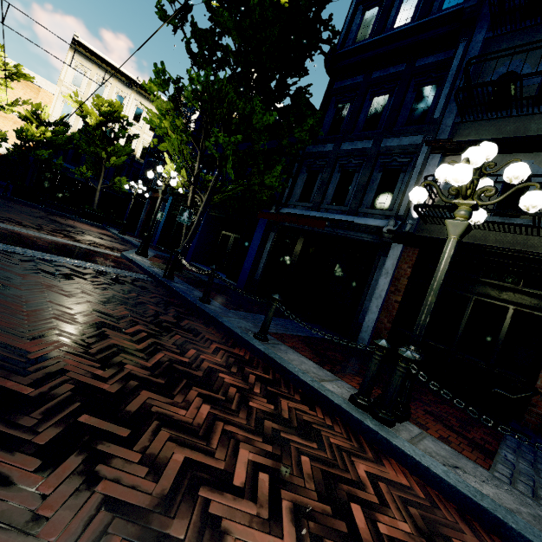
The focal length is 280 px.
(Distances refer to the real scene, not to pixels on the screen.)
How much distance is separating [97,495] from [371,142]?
10.7 meters

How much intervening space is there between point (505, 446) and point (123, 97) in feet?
110

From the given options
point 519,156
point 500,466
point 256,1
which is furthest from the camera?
point 256,1

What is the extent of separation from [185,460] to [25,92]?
3016cm

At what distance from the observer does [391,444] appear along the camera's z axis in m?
2.81

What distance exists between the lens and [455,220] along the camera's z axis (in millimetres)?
3507

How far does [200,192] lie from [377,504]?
913 centimetres

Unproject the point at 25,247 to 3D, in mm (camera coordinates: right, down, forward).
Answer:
(-5407, -517, 6113)

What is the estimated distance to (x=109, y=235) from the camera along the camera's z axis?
51.5 feet

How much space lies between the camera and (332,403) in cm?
334

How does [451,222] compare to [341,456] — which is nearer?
[341,456]

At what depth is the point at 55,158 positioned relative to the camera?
23867mm

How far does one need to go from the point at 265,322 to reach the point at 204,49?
9238mm

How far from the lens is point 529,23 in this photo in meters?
7.17

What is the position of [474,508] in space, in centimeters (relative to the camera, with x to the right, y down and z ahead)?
(170, 198, 230)

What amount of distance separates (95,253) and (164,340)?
634 centimetres

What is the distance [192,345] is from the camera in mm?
3920

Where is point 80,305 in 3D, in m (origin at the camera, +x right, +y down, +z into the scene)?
(-2.70, 0.49, 3.92)

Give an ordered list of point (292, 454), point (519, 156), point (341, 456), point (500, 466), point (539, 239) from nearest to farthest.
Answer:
point (292, 454) → point (341, 456) → point (500, 466) → point (539, 239) → point (519, 156)

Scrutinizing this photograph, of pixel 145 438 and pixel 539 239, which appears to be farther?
pixel 539 239

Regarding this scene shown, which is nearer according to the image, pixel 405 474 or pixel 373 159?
pixel 405 474

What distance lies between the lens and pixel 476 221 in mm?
3947

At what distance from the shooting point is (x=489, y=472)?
115 inches
